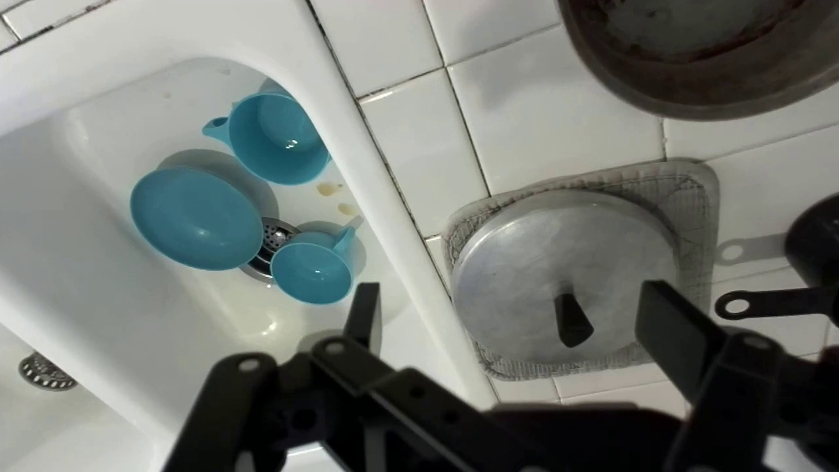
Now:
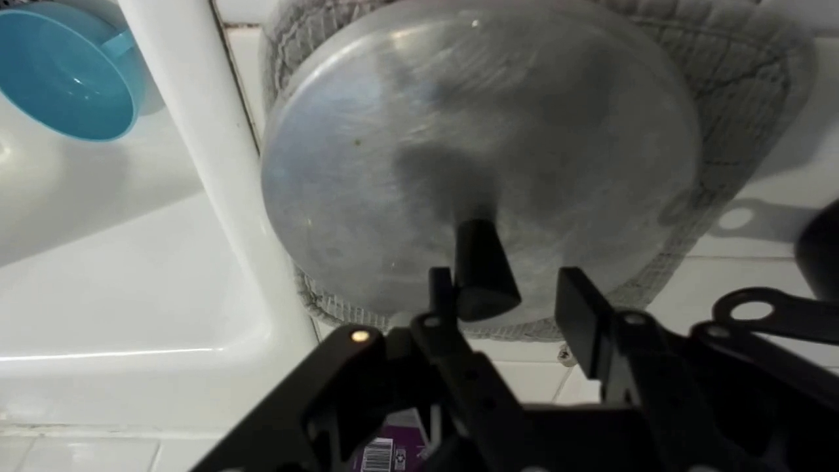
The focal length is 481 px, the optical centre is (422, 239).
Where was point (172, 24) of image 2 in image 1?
[402, 245]
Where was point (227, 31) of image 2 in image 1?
[425, 240]
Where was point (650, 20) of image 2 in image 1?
[613, 184]
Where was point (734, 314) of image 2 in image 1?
[728, 310]
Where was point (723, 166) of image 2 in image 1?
[695, 230]
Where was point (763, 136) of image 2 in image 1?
[706, 211]
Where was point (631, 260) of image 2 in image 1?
hidden
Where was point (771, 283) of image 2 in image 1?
[792, 284]
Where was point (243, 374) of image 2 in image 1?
hidden
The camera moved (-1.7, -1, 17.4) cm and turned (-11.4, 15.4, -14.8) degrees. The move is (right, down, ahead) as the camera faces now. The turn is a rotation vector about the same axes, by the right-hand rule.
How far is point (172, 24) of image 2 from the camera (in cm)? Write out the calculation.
In image 1: (402, 245)
Lens distortion: small
Corrected for the turn = (402, 245) rotated by (11.4, -15.4, 14.8) degrees = (279, 123)
Shift in x = 279 - 172 = 107 px
Pixels from centre = 279 - 422 = -143 px
Depth = (focal length * move right - pixels from centre * move ahead) / shift = (481 * (-1.7) - (-143) * 17.4) / 107 = (-817.7 - (-2488.2)) / 107 = 1670.5 / 107 = 15.6 cm
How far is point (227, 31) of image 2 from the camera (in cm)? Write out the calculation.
In image 1: (425, 240)
Lens distortion: small
Corrected for the turn = (425, 240) rotated by (11.4, -15.4, 14.8) degrees = (305, 125)
Shift in y = 125 - 31 = 94 px
Pixels from centre = 125 - 239 = -114 px
Depth = (focal length * move down - pixels from centre * move ahead) / shift = (481 * (-1) - (-114) * 17.4) / 94 = (-481 - (-1983.6)) / 94 = 1502.6 / 94 = 16.0 cm
